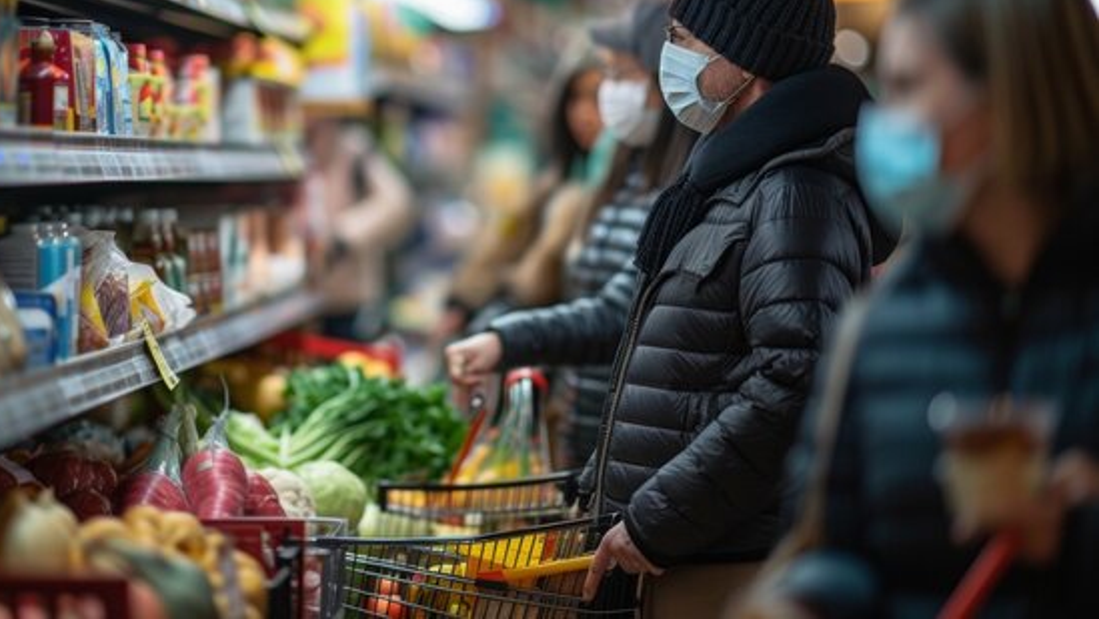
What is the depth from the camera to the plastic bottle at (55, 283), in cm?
336.5
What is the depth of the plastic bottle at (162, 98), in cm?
455.9
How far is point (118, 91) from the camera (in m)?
4.08
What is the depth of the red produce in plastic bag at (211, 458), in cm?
387.9
